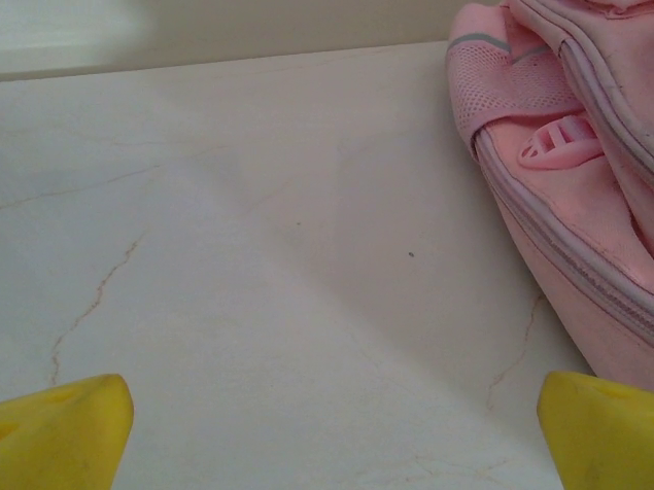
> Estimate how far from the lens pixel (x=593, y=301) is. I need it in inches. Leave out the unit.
5.8
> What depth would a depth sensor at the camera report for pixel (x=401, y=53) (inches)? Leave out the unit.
14.8
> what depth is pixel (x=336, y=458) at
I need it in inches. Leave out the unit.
5.8
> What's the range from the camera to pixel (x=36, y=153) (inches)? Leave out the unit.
11.2
